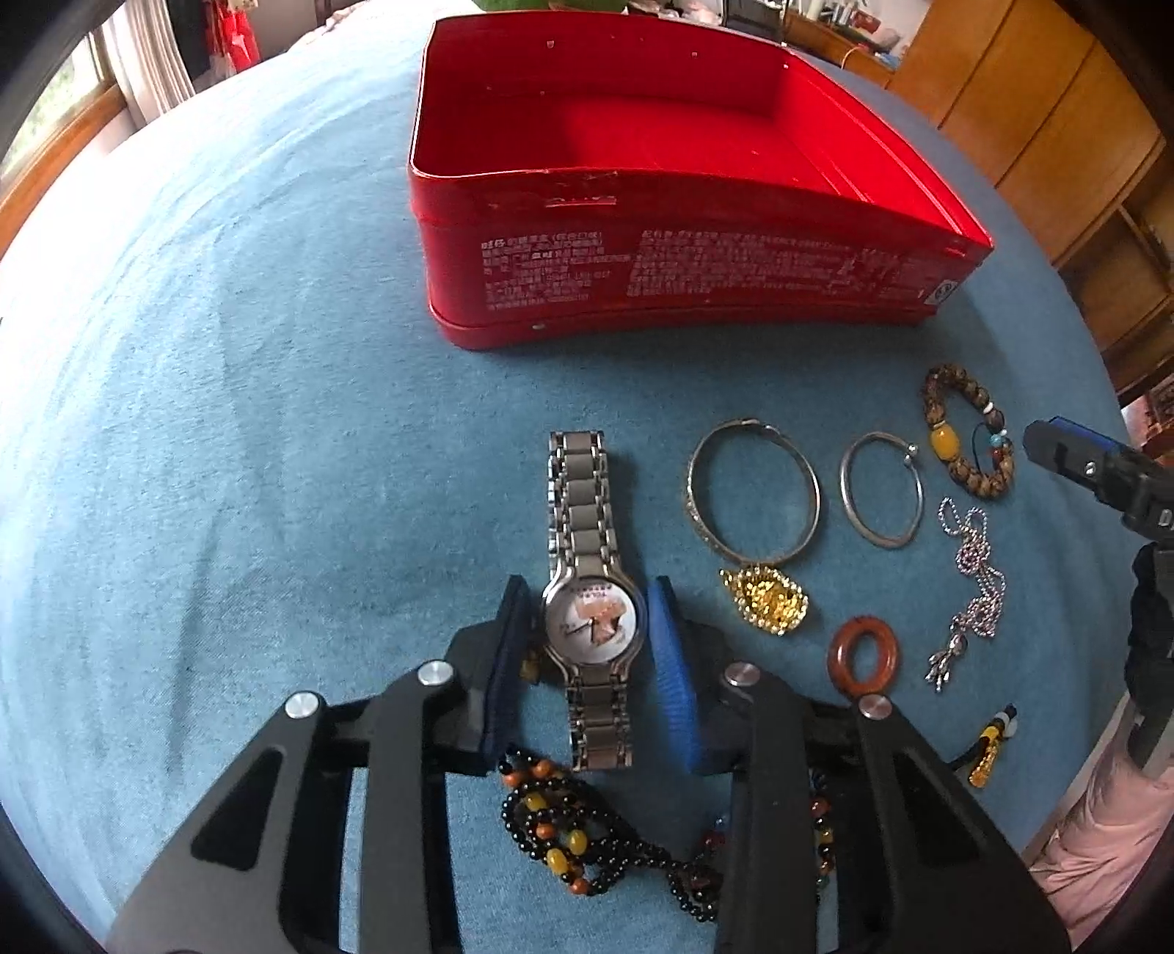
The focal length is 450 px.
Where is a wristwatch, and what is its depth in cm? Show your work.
Location: (593, 610)
Opposite edges: (542, 601), (643, 601)
Apparent size = 643 - 542 = 101 px
Real size ≈ 2.6 cm
Distance = focal length · real size / apparent size = 450 · 2.6 / 101 = 11.6 cm
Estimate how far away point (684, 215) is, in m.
0.103
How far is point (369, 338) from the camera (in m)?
0.135
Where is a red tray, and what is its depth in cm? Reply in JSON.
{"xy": [642, 220], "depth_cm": 10.3}
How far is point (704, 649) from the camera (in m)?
0.089
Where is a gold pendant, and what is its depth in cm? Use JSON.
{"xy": [768, 597], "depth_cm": 12.4}
